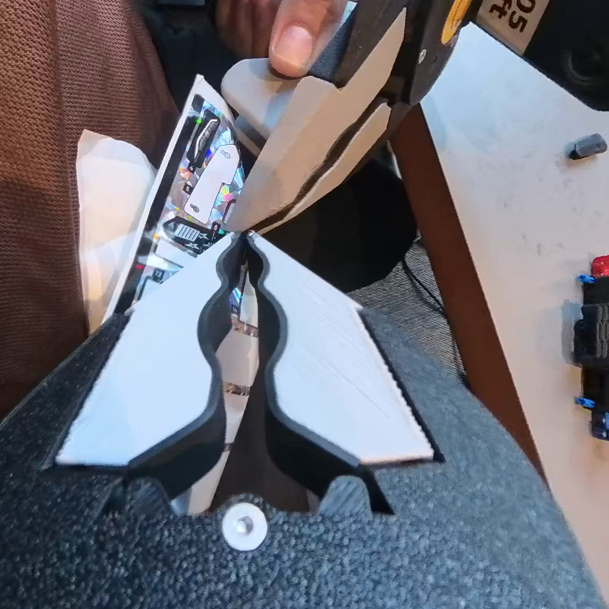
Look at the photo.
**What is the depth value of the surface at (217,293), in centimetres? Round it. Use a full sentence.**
Seen from the camera, the surface at (217,293) lies at a depth of 10 centimetres.

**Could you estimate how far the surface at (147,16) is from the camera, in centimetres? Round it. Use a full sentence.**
The z-distance from the camera to the surface at (147,16) is 29 centimetres.

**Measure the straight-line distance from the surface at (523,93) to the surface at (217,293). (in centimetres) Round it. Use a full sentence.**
The surface at (217,293) lies at a distance from the surface at (523,93) of about 30 centimetres.

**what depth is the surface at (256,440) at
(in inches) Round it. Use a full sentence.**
Relative to the camera, the surface at (256,440) sits at a depth of 9 inches.

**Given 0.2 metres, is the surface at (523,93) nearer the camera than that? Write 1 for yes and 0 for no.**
0

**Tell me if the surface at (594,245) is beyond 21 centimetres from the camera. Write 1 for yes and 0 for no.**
1

